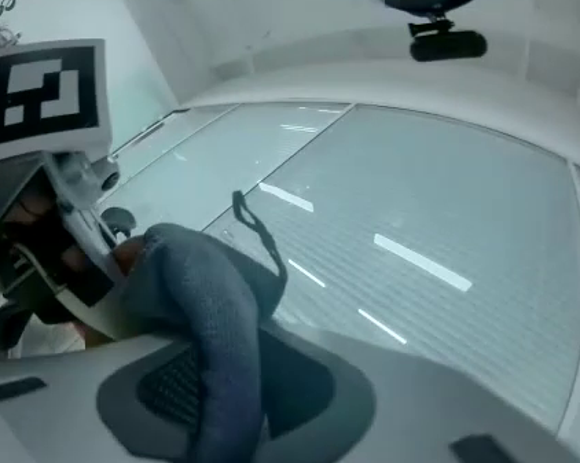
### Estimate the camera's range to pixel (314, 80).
roughly 1.552 m

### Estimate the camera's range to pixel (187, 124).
roughly 1.760 m

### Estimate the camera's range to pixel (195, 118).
roughly 1.791 m

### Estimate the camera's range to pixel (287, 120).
roughly 1.159 m

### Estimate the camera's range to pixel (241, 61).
roughly 2.409 m

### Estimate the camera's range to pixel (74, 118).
roughly 0.053 m

